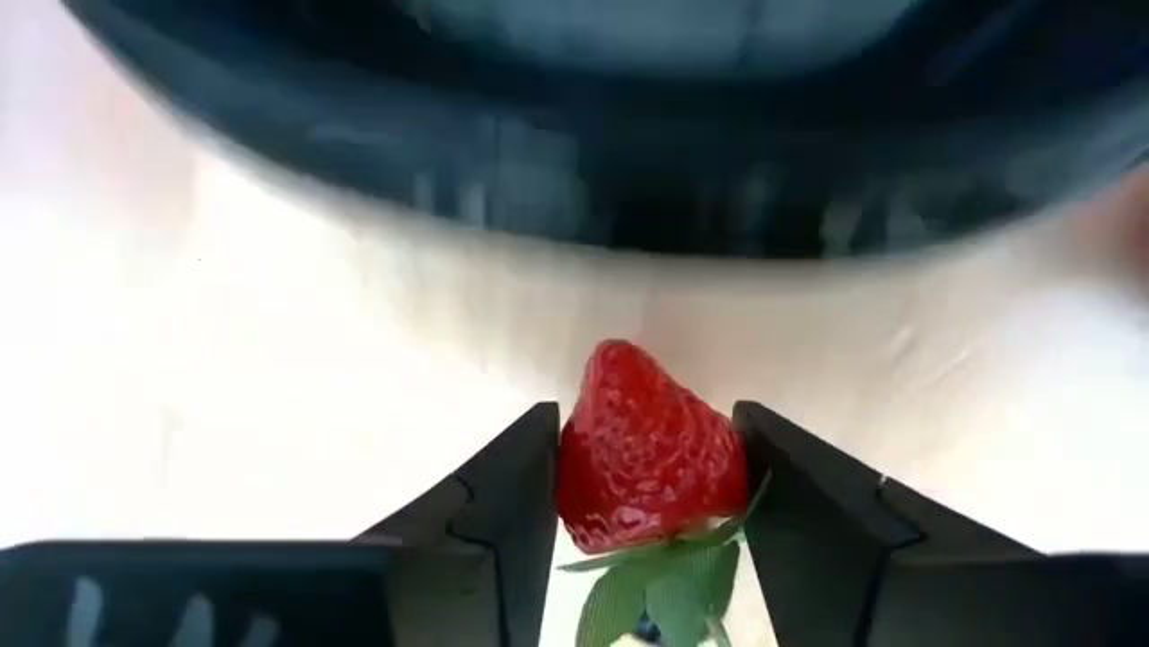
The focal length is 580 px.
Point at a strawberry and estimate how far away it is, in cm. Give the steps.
Position in the image: (652, 460)
Opposite edges: (618, 340), (663, 538)
Size in the image = √((663 − 618)² + (538 − 340)²) = 203 px
True size ≈ 3.2 cm
Depth = focal length × true size / size in the image = 580 × 3.2 / 203 = 9.1 cm
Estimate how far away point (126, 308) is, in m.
0.124
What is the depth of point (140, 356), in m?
0.127
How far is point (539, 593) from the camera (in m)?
0.085
